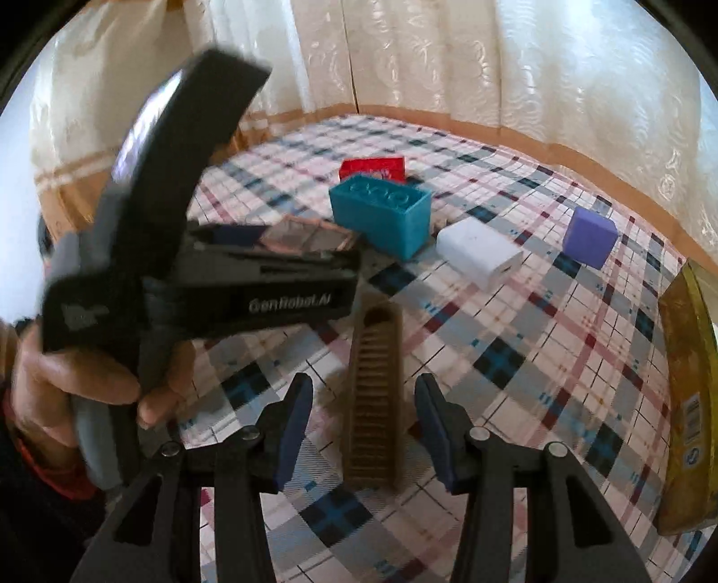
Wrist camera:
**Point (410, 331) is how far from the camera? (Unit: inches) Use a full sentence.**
The depth of point (410, 331) is 5.9 in.

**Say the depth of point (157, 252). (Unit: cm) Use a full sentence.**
Point (157, 252) sits 6.7 cm from the camera.

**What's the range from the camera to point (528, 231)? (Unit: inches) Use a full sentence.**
In this image, the depth of point (528, 231) is roughly 7.6 in.

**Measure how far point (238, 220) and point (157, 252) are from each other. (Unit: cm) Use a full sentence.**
Between point (238, 220) and point (157, 252), the distance is 20.7 cm.

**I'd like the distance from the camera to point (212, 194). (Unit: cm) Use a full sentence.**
The distance from the camera to point (212, 194) is 31.3 cm.

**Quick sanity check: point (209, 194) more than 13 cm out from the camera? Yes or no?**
yes

